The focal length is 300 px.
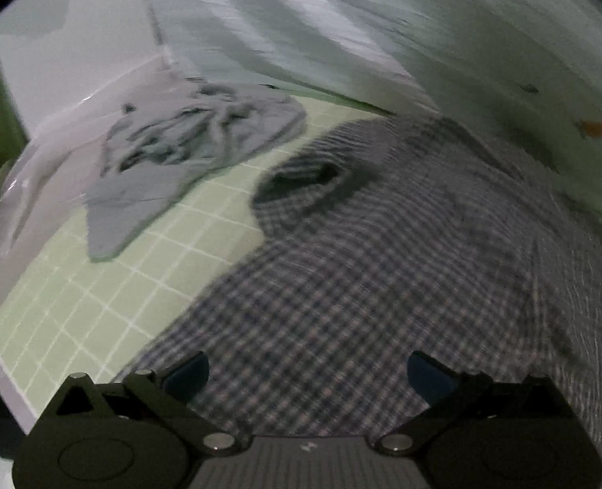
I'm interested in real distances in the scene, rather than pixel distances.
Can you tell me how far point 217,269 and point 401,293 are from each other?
164mm

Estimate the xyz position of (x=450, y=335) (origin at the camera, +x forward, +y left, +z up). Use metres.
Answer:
(0.219, -0.125, -0.073)

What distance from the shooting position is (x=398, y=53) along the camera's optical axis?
39.5 centimetres

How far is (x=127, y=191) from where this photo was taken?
307mm

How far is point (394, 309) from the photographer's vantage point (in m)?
0.23

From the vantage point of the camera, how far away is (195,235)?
0.29 m

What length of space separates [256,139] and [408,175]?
201mm

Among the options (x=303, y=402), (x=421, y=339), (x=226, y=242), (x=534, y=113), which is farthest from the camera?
(x=534, y=113)

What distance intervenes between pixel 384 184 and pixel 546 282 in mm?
202

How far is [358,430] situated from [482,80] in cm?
50.1

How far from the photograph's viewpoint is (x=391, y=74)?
430 millimetres

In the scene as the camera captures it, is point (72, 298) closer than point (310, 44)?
Yes

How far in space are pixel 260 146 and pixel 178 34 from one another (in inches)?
16.73

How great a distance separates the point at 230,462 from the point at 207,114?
15.08 inches

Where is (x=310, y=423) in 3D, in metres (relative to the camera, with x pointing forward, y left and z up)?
(0.173, -0.005, -0.117)

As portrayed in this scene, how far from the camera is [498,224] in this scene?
0.934ft

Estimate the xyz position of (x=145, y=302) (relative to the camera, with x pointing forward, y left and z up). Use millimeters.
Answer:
(245, 142, -49)

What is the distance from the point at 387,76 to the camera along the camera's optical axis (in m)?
0.44

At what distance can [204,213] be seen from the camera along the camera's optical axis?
1.037 feet

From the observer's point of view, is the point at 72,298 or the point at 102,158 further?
the point at 102,158

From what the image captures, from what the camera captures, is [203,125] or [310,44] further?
[310,44]

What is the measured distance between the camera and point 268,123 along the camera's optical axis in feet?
1.36

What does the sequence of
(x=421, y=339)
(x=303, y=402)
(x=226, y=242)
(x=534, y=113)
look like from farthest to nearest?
(x=534, y=113), (x=226, y=242), (x=421, y=339), (x=303, y=402)
